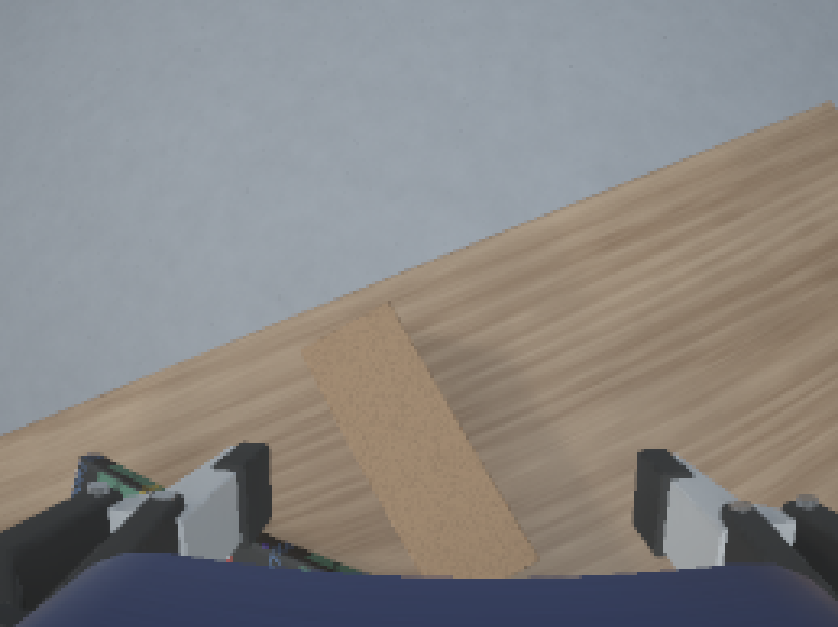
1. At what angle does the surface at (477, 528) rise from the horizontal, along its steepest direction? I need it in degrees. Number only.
0
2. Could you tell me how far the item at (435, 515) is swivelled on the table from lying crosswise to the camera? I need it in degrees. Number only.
61
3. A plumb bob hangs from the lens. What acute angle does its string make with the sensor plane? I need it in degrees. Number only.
74
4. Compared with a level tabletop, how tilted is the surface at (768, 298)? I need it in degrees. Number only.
0
